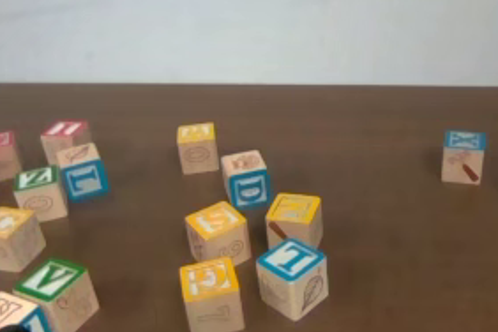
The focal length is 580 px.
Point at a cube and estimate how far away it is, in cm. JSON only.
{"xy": [294, 265], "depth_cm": 32.8}
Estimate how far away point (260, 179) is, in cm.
42.6
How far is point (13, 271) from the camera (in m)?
0.379
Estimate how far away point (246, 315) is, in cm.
33.8
